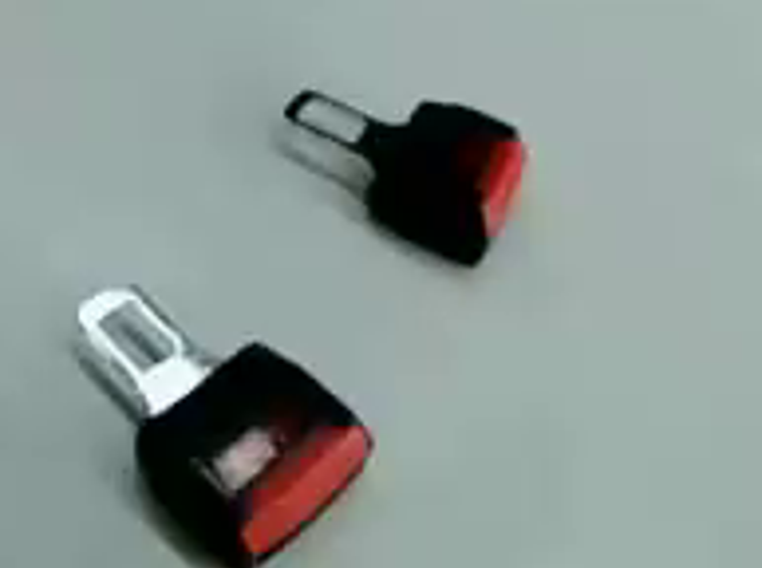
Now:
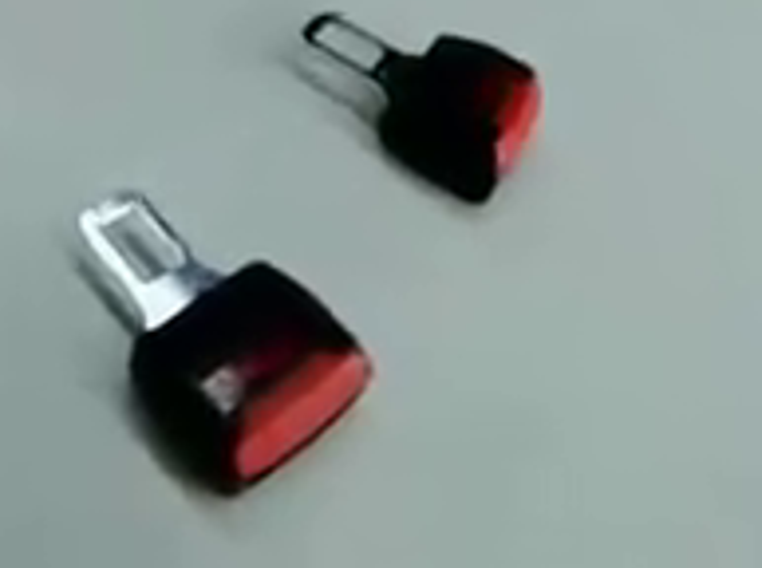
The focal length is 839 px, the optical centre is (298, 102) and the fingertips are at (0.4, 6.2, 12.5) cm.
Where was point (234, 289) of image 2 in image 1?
[233, 373]
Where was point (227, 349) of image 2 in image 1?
[228, 431]
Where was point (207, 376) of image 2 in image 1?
[211, 459]
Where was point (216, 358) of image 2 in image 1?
[219, 441]
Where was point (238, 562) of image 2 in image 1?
out of view
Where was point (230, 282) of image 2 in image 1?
[228, 365]
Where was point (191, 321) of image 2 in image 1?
[192, 406]
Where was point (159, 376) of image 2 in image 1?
[164, 462]
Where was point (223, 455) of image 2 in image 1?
[231, 534]
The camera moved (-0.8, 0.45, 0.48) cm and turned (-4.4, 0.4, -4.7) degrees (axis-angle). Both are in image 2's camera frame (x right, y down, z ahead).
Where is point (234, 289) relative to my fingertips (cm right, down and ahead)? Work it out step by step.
In image 1: (233, 373)
Lens distortion: too large to triangulate
Estimated depth ≈ 21.1 cm
Right of the camera = (x − centre x) × depth / focal length = (234 − 298) × 21.1 / 839 = -1.6 cm
Down from the camera = (y − centre y) × depth / focal length = (289 − 102) × 21.1 / 839 = 4.7 cm
Offset = (right, down, depth) − fingertips = (-1.6, 4.7, 21.1) − (0.4, 6.2, 12.5) = (-2.0, -1.5, 8.6) cm
Between the fingers? no
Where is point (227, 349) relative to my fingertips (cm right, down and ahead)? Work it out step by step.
In image 1: (228, 431)
Lens distortion: too large to triangulate
Estimated depth ≈ 19.7 cm
Right of the camera ≈ -1.7 cm
Down from the camera ≈ 6.0 cm
Offset = (right, down, depth) − fingertips = (-1.7, 6.0, 19.7) − (0.4, 6.2, 12.5) = (-2.1, -0.2, 7.2) cm
Between the fingers? no
